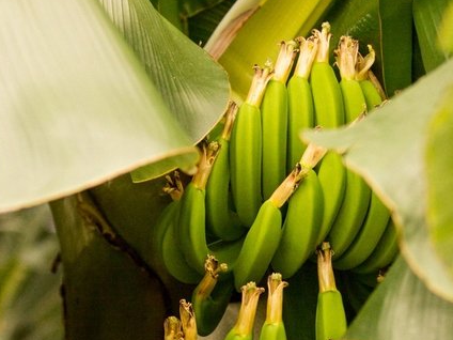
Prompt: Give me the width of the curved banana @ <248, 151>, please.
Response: 0.033 m

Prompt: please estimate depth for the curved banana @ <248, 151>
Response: It's roughly 1.392 m from the lens.

